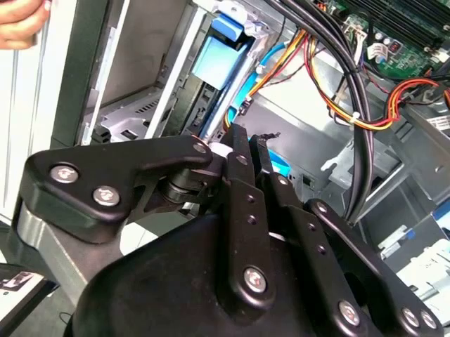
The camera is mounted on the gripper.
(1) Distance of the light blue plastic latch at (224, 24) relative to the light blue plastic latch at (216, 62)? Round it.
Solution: 0.02 m
